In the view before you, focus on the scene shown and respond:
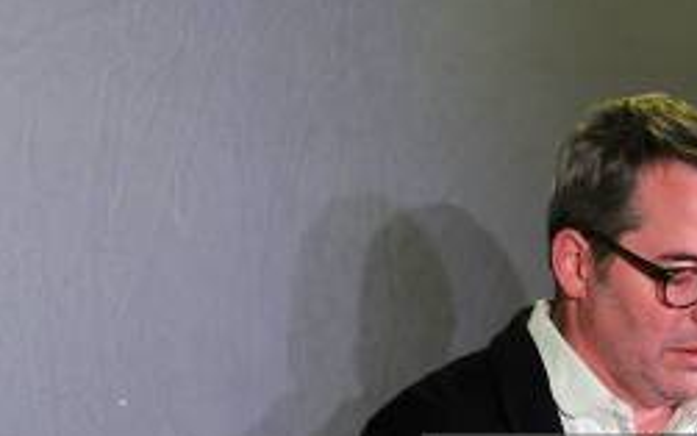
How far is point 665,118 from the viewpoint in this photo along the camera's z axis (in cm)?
696

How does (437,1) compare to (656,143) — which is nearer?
(656,143)

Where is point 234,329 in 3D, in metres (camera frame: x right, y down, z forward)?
(-0.19, 0.18, 7.82)

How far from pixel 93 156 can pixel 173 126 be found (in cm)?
24

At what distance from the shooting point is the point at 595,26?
29.3 feet

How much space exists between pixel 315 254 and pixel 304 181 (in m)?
0.13

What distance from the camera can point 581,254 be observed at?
22.8 feet

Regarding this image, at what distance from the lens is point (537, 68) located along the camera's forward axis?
8.74 meters

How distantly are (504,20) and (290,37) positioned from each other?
75 cm

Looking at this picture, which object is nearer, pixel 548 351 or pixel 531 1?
pixel 548 351

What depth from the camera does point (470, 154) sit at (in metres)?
8.52

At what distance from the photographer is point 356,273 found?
26.8 ft

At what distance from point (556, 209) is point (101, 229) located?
827mm

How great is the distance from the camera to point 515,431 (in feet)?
21.9

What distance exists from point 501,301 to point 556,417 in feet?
6.19

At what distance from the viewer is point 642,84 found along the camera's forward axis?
356 inches

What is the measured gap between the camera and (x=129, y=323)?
7.55 meters

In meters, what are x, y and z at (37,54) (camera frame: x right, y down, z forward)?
(-0.49, -0.26, 7.34)

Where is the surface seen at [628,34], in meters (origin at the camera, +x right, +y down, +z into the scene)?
(0.54, -0.35, 9.01)

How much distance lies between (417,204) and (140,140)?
890 mm
